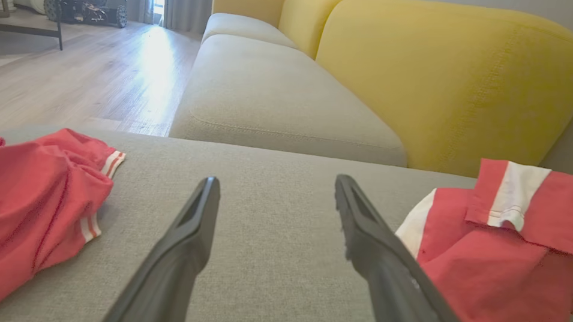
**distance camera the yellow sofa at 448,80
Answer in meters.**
0.687

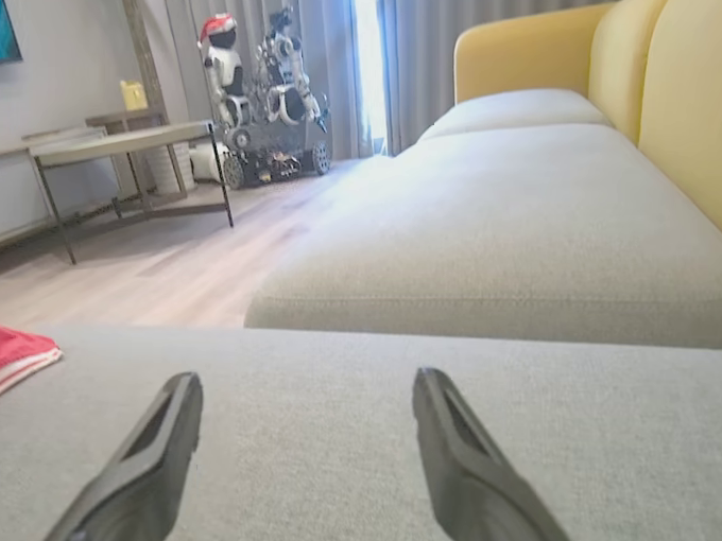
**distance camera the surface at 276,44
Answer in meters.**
3.423

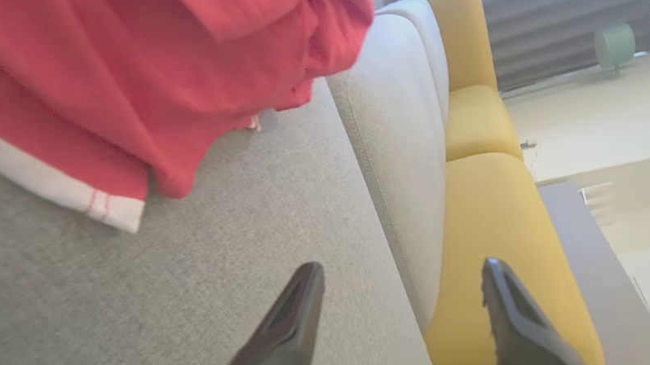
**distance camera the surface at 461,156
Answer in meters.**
1.761

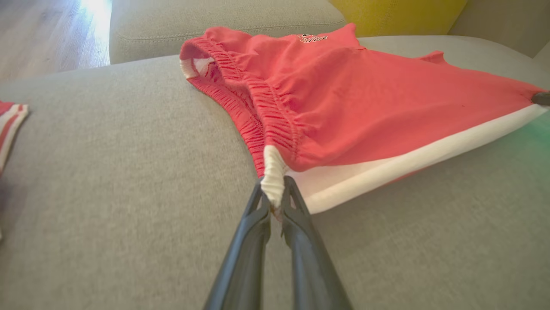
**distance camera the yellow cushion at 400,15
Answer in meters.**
0.492

